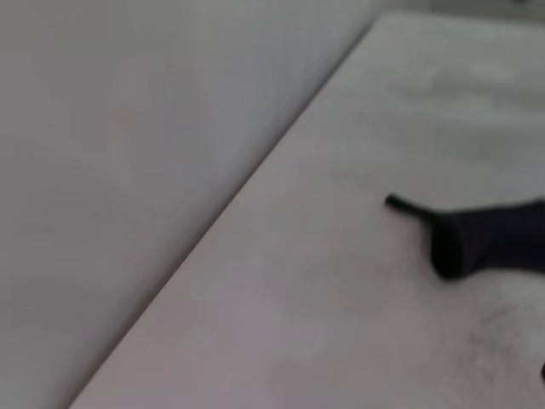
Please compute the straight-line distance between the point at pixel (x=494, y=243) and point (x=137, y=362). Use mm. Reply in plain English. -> 314 mm or so.
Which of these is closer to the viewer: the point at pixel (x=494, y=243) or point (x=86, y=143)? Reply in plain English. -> Should be point (x=86, y=143).
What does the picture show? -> A dark, tube-like object with a thin protruding piece lies on a pale surface beside a plain, light grey wall or panel.
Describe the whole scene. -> A pale, slightly smudged surface runs diagonally alongside a plain light grey wall or panel. On the right, a dark tube-like object with a thin piece sticking out from its end is partly cut off by the edge of the photo. The image is blurry and dimly lit.
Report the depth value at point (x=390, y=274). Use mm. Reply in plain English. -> About 452 mm from the camera.
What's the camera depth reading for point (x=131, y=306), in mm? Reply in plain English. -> About 458 mm.
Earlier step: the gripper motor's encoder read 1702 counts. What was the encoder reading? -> The encoder read 1702 counts.
